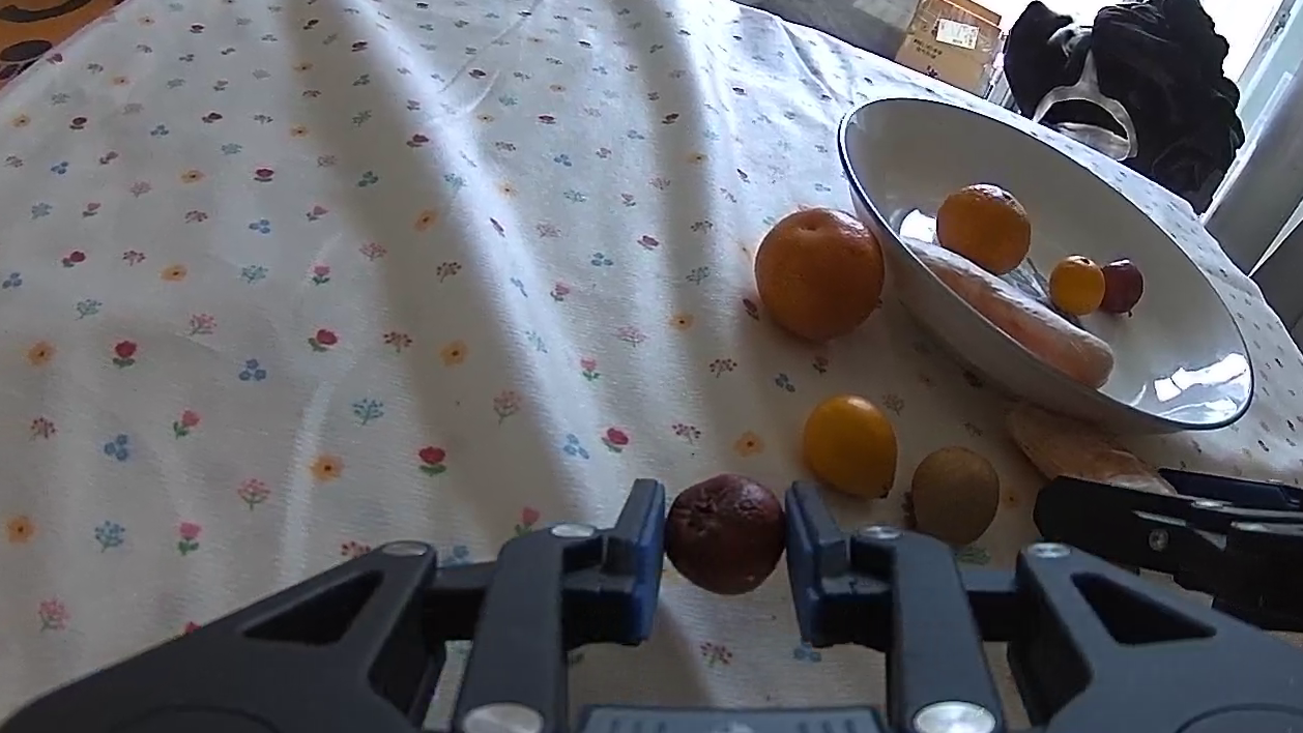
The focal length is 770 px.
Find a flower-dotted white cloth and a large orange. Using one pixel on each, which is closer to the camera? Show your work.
Flower-dotted white cloth: pixel (360, 239), depth ~ 21.3 cm
Large orange: pixel (820, 267), depth ~ 23.5 cm
Comparison: 21.3 < 23.5
Closer to the camera: flower-dotted white cloth
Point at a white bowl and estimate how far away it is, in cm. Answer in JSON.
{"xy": [1183, 370], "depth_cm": 29.6}
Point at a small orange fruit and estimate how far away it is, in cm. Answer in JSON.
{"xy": [982, 226], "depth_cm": 29.3}
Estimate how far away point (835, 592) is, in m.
0.097
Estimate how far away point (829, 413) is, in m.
0.203
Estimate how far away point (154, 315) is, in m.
0.164
